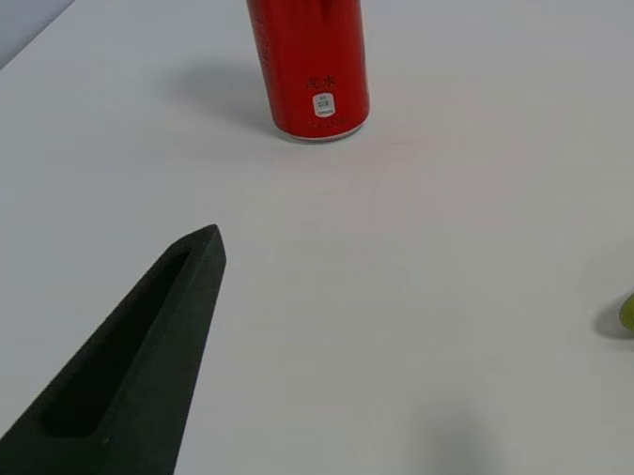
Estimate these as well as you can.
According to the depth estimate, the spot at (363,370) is 22.1 cm from the camera.
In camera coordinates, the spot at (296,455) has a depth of 19.8 cm.
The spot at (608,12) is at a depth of 45.5 cm.
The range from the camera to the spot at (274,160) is 33.9 cm.
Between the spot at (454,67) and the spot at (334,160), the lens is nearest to the spot at (334,160).
